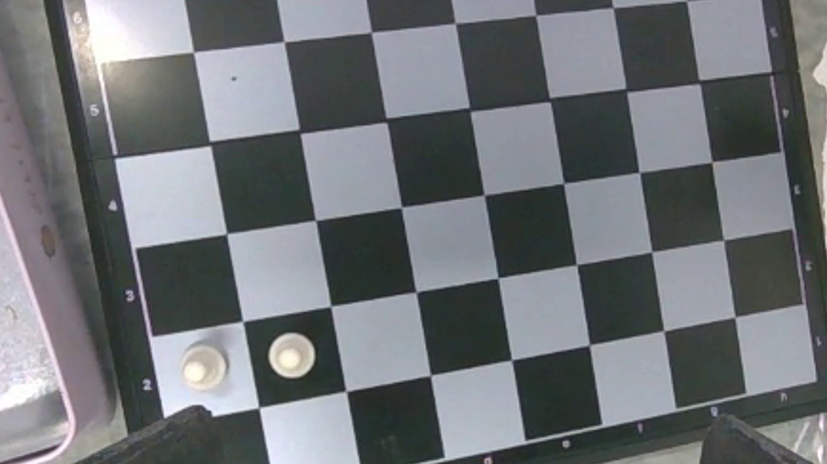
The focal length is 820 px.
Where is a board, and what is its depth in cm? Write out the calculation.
Position in the image: (442, 126)
Endpoints: (88, 210), (801, 91)
Apparent size = √((801 - 88)² + (210 - 91)²) = 723 px
Physical size ≈ 27.9 cm
Distance = focal length × physical size / apparent size = 820 × 27.9 / 723 = 31.6 cm
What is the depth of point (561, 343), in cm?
31.9
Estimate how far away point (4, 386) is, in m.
0.292
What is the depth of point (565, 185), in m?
0.318
